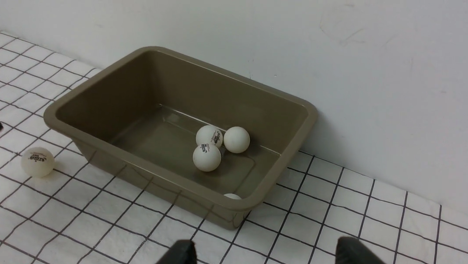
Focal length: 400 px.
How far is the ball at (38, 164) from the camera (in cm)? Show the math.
Actual size ~ 3.9 cm
Edge pixels: (38, 147), (38, 177)
Size in pixels = 177 - 147 = 30 px
Distance from the camera = focal length * actual size / size in pixels = 400 * 3.9 / 30 = 52.0 cm
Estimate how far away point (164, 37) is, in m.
0.609
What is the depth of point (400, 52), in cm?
45.9
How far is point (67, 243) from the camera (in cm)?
46.3
